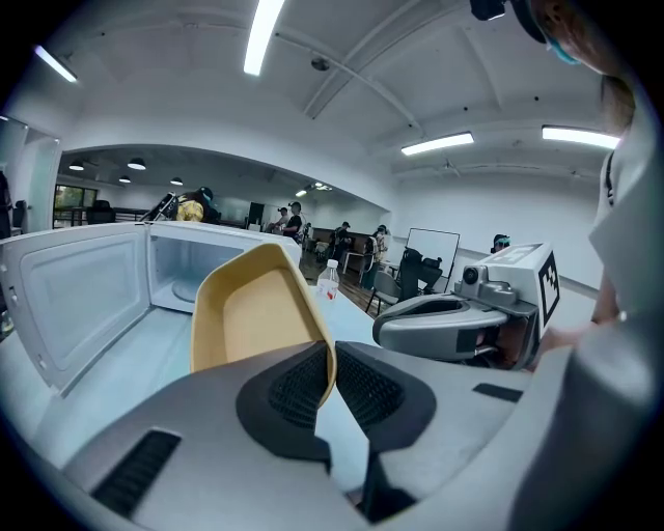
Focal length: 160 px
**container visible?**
Yes.

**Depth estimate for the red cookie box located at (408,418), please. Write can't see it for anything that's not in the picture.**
can't see it

